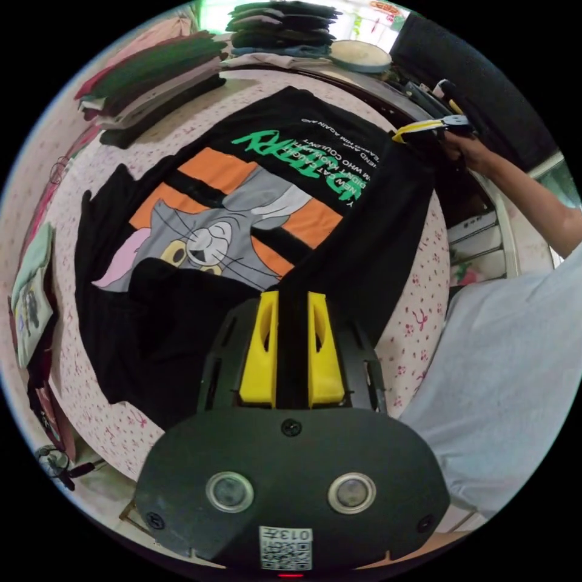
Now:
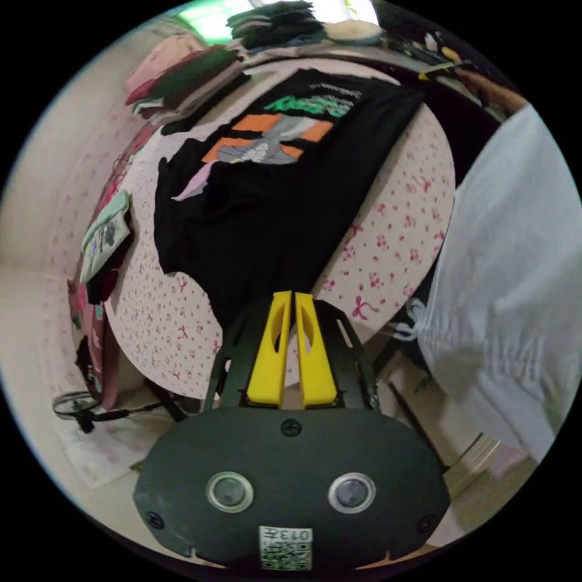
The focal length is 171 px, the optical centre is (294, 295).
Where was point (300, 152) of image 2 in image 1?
[284, 264]
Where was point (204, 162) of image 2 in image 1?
[132, 226]
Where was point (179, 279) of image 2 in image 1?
[132, 412]
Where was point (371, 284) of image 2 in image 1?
hidden
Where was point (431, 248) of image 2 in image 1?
[410, 391]
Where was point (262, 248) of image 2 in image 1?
hidden
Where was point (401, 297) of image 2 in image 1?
hidden
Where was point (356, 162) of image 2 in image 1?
[360, 296]
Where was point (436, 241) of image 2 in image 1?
[416, 382]
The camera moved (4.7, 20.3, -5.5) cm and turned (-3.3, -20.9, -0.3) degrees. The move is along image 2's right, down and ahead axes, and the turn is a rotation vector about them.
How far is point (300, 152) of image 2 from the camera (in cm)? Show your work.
In image 1: (284, 264)
Lens distortion: too large to triangulate
Depth ≈ 23.9 cm
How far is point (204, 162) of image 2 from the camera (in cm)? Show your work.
In image 1: (132, 226)
Lens distortion: too large to triangulate
Depth ≈ 30.4 cm
